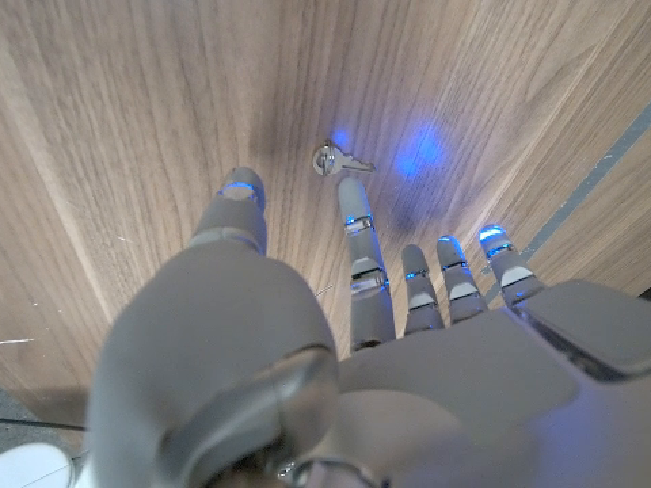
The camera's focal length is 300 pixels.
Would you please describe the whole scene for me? A grey robotic hand with several fingers is reaching over a surface with a wood-grain finish. A small metal item lies near one of its fingertips, and blue light glows on the fingers and reflects off the surface. A rounded white object is partly visible in the bottom left corner.
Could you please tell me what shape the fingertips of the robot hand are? The fingertips are rounded.
Work out whether the point at 56,400 or the point at 167,88 is the more distant one. It would be the point at 56,400.
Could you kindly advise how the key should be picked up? Pinch it gently between the thumb and index finger, as it is thin and lies flat.
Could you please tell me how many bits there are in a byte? Eight bits.
What distance separates the key near 341,163 from the camera? A rough figure will do. 19 centimetres, roughly.
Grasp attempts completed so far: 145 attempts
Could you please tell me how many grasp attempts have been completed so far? So far, 145 attempts have been completed.
Depth estimate for the point at 505,175, please. A rough figure will do. Somewhere near 21 centimetres.
